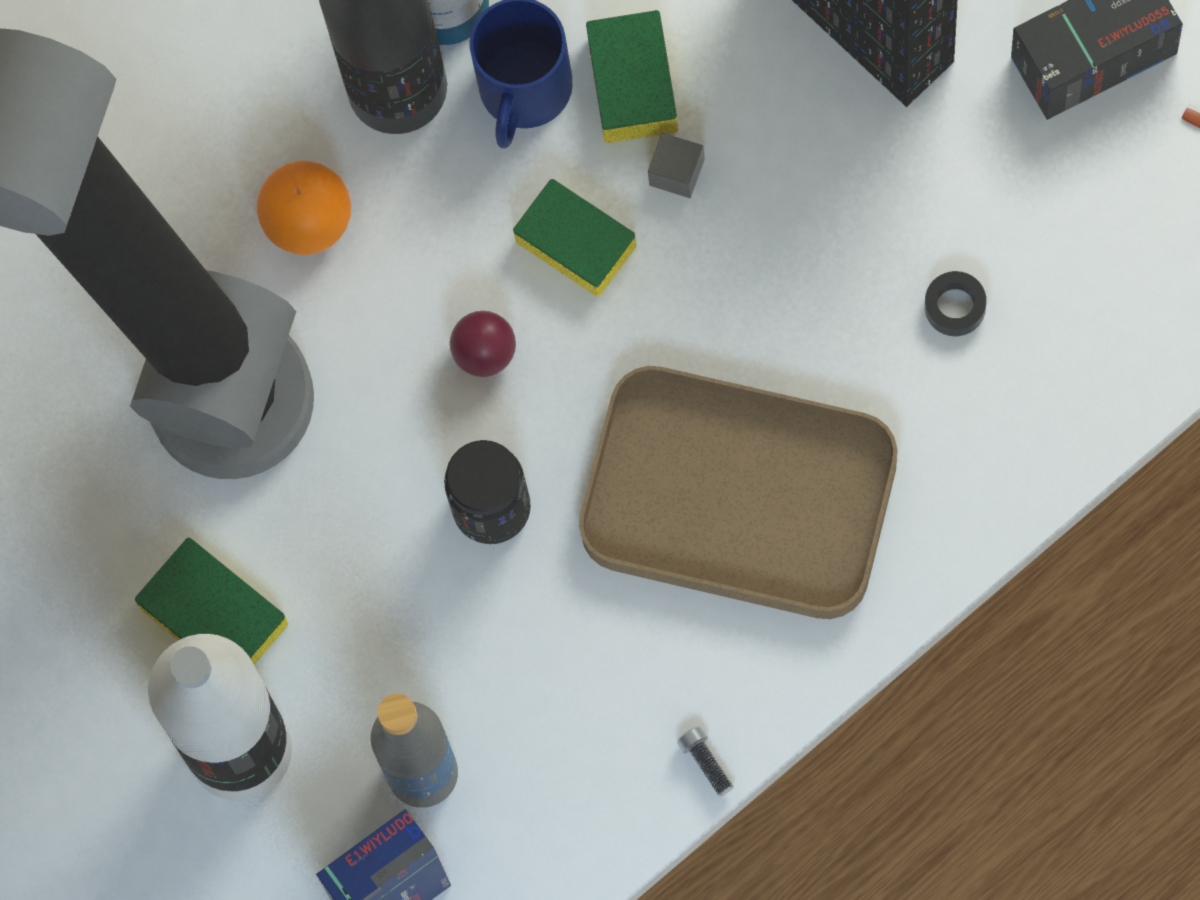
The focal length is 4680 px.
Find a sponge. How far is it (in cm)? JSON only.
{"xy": [209, 602], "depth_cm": 394.0}
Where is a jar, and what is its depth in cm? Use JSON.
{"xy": [487, 492], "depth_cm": 387.9}
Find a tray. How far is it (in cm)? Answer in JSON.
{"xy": [738, 492], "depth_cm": 397.2}
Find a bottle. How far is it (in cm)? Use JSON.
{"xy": [413, 752], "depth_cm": 375.8}
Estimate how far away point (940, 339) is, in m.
4.003
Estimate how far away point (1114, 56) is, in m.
3.986
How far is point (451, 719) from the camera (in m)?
3.934
